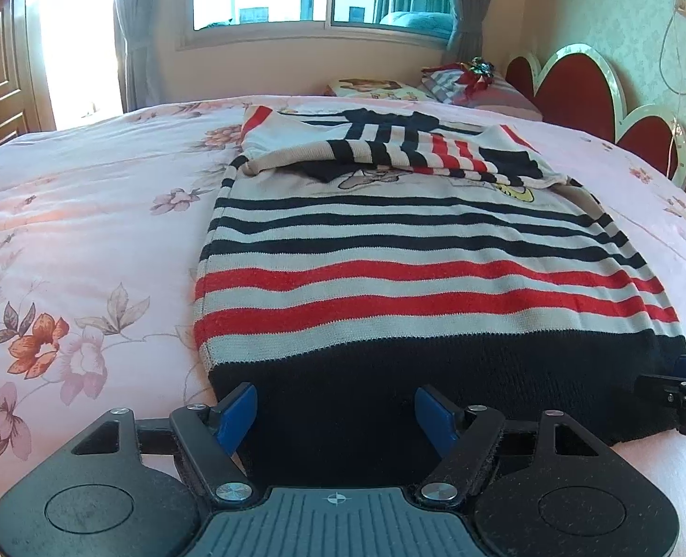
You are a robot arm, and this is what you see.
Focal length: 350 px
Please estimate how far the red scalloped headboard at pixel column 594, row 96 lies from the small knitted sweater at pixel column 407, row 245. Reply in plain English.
I get 1683 mm.
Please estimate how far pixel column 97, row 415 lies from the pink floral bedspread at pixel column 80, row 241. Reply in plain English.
I get 201 mm.
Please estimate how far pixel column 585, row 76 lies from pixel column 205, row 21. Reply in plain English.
I get 2125 mm.
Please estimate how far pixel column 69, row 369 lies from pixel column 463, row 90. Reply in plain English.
I get 1714 mm.
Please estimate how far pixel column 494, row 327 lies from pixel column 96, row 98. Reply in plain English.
I get 4044 mm.
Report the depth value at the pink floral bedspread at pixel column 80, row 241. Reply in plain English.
It's 265 mm away.
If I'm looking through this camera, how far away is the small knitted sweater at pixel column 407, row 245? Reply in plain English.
265 mm, roughly.
